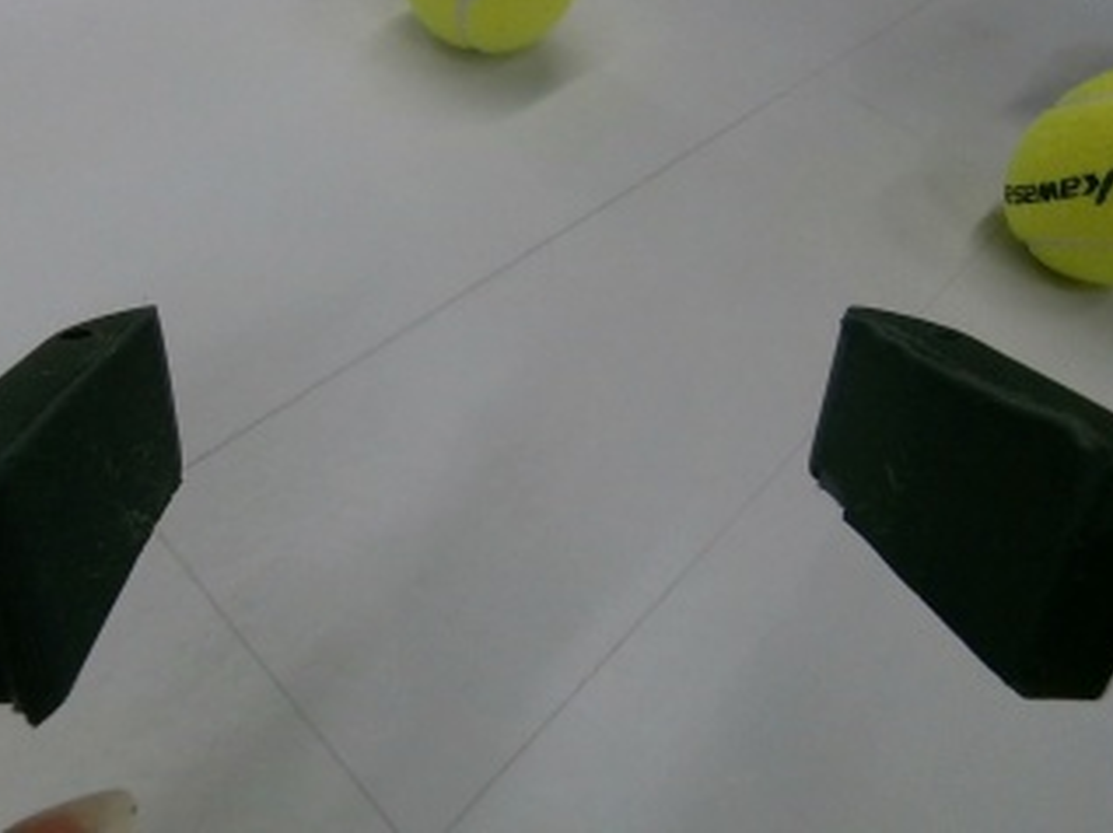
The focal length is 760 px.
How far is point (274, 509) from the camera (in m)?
0.169
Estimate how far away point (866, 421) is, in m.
0.088
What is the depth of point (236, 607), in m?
0.156
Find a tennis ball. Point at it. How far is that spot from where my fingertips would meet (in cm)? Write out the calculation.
Where the fingertips would meet: pixel (481, 380), depth ≈ 10.8 cm
Tennis ball: pixel (1100, 169), depth ≈ 21.5 cm
Ahead = object depth − fingertip depth = 21.5 − 10.8 = 10.7 cm
Right of the fingertips ≈ 18.2 cm
Down from the fingertips ≈ -6.5 cm
Total distance = √(ahead² + right² + down²) = √(10.7² + 18.2² + (-6.5)²) = 22.1 cm
